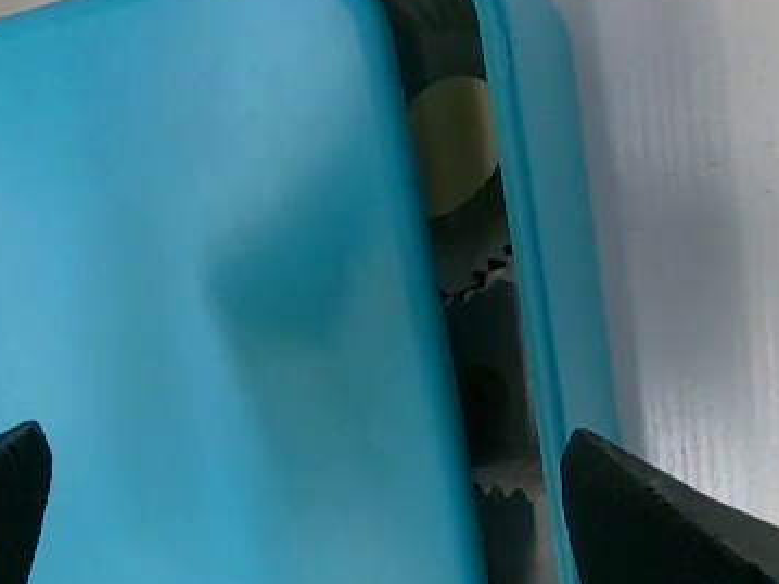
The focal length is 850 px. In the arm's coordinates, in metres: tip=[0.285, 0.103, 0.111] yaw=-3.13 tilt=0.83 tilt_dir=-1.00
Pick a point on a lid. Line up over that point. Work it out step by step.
Lid: pixel (120, 218)
Going straight down, the gripper lands at: (366, 418)
Gap right in the picture ≈ -0.048 m
Gap up in the picture ≈ 0.039 m
Picture right, in the arm's axes = (cos(yaw), sin(yaw)) = (cos(-3.13), sin(-3.13)) = (-1.000, -0.012)
Picture up, in the arm's axes = (-sin(yaw), cos(yaw)) = (0.012, -1.000)
Move = gap right · picture right + gap up · picture up = -0.048 · (-1.000, -0.012) + 0.039 · (0.012, -1.000) = (0.048, -0.038) m
Goal = tip + move = (0.285, 0.103) + (0.048, -0.038) = (0.333, 0.065) m
Length of the move = √(0.048² + (-0.038)²) = 0.061 m
Already lined up (within 0.02 m)? 0.061 ≥ 0.02, so no
